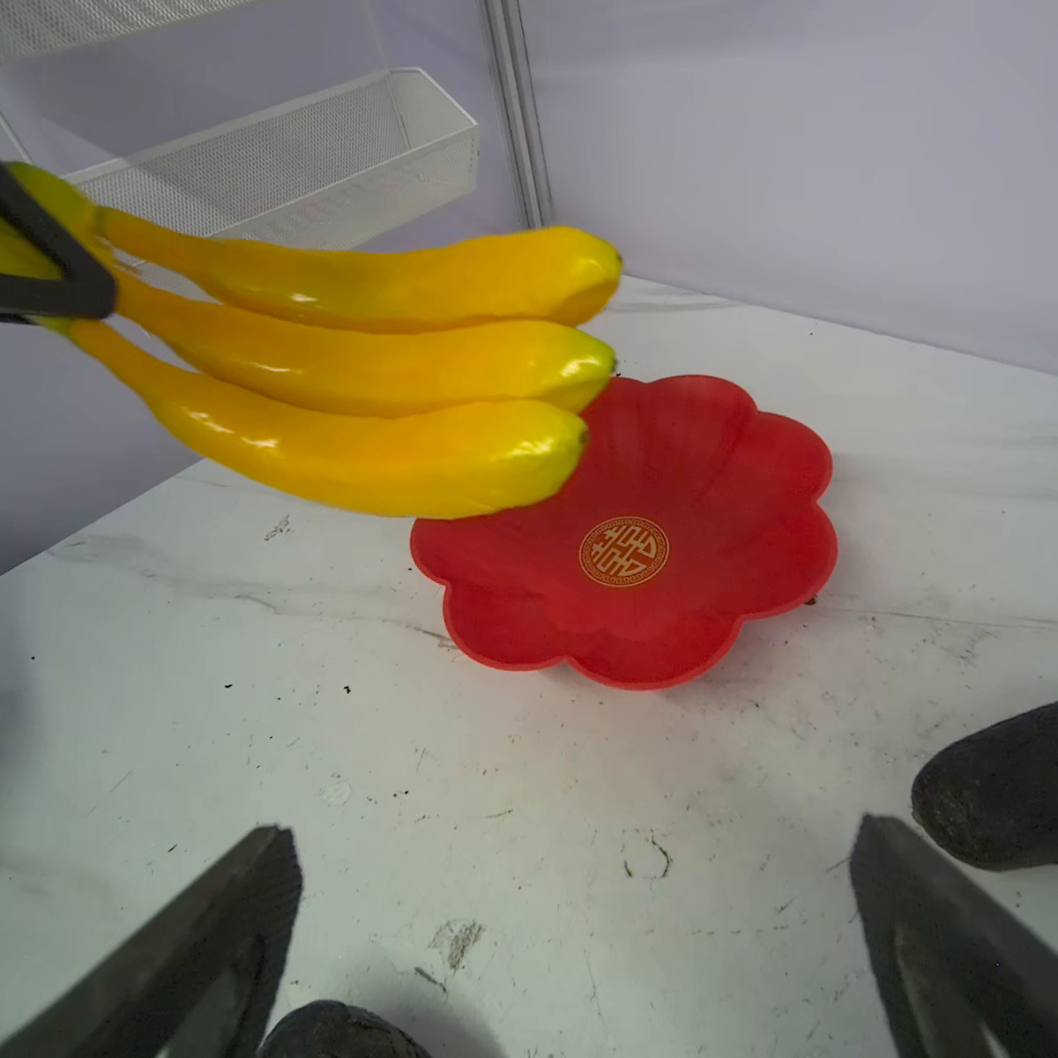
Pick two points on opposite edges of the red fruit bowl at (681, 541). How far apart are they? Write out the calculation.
Actual size: about 23.8 cm
Edge pixels: (475, 659), (803, 424)
Size in pixels = sqrt((803 - 475)^2 + (659 - 424)^2) = 403 px
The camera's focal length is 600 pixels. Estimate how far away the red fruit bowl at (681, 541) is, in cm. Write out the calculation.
Distance = focal length * actual size / size in pixels = 600 * 23.8 / 403 = 35.4 cm
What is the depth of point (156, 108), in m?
0.502
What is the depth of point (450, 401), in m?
0.205
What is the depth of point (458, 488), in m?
0.194
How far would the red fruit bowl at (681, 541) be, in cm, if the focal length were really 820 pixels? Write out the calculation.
Distance = focal length * actual size / size in pixels = 820 * 23.8 / 403 = 48.4 cm
